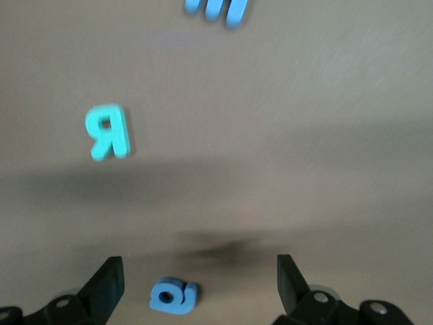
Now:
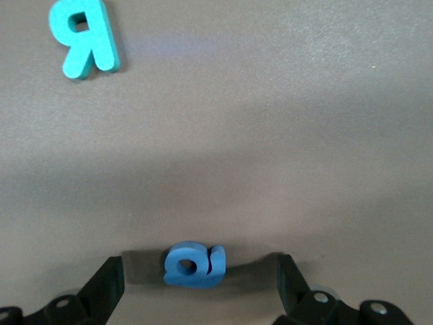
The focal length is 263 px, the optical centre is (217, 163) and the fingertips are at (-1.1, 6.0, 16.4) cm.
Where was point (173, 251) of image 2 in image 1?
[157, 285]
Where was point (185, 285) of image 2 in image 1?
[164, 310]
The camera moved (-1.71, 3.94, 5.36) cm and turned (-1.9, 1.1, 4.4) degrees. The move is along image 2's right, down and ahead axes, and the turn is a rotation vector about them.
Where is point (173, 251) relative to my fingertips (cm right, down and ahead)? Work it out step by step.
Match in image 1: (157, 285)
Lens distortion: small
With the camera's turn undone = (157, 285) rotated by (1.9, -1.1, -4.4) degrees = (162, 279)
Parallax in y = 279 − 251 = 28 px
Pixels from centre = 279 − 163 = 116 px
Depth = (focal length × move down − pixels from centre × move ahead) ÷ parallax = (263 × 3.94 − 116 × 5.36) ÷ 28 = (1036.22 − 621.76) ÷ 28 = 414.46 ÷ 28 = 14.8 cm
Right of the camera = (x − centre x) × depth ÷ focal length = (173 − 217) × 14.8 ÷ 263 = -2.5 cm
Down from the camera = (y − centre y) × depth ÷ focal length = (251 − 163) × 14.8 ÷ 263 = 5.0 cm
From the fingertips = (right, down, depth) − fingertips = (-2.5, 5.0, 14.8) − (-1.1, 6.0, 16.4) = (-1.4, -1.0, -1.6) cm
Would closing now pinch that exact spot? maybe
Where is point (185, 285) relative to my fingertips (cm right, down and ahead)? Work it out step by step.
Match in image 1: (164, 310)
Lens distortion: small, but the point shifts too little to triangulate reliably
Depth ≈ 14.4 cm
Right of the camera = (x − centre x) × depth ÷ focal length = (185 − 217) × 14.4 ÷ 263 = -1.8 cm
Down from the camera = (y − centre y) × depth ÷ focal length = (285 − 163) × 14.4 ÷ 263 = 6.7 cm
From the fingertips = (right, down, depth) − fingertips = (-1.8, 6.7, 14.4) − (-1.1, 6.0, 16.4) = (-0.7, 0.7, -2.0) cm
Would closing now pinch that exact spot? yes
